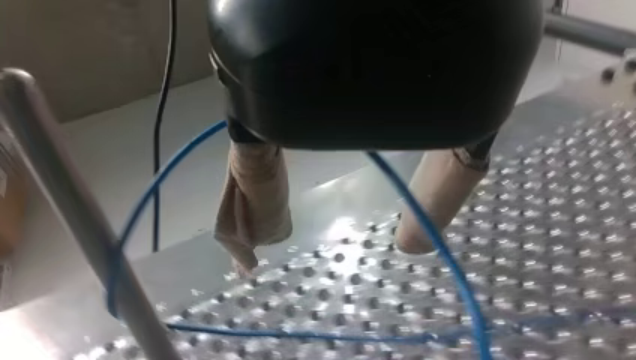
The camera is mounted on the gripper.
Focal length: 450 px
the spot at x=503, y=168 depth estimate: 31.5 cm.
Euclidean distance the spot at x=201, y=236 to the spot at x=516, y=281: 19.2 cm.
depth gap the spot at x=201, y=236 vs the spot at x=299, y=299: 5.3 cm.
depth reading for the spot at x=140, y=141: 182.8 cm.
spatial distance the spot at x=503, y=168 to the spot at x=299, y=299: 17.0 cm.
